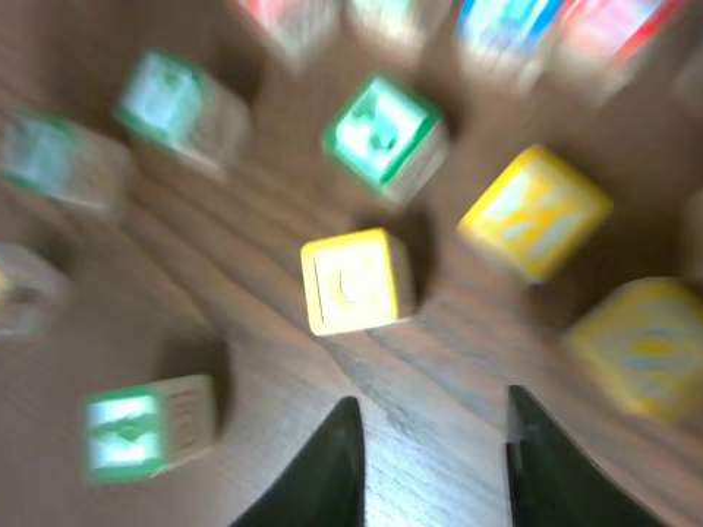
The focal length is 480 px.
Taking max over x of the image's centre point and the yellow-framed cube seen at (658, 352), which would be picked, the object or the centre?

the object

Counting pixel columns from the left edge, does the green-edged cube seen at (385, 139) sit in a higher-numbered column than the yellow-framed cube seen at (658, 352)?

no

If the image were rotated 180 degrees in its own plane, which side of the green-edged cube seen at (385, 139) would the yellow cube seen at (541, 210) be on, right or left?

left

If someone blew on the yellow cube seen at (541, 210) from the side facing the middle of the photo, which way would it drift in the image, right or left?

right

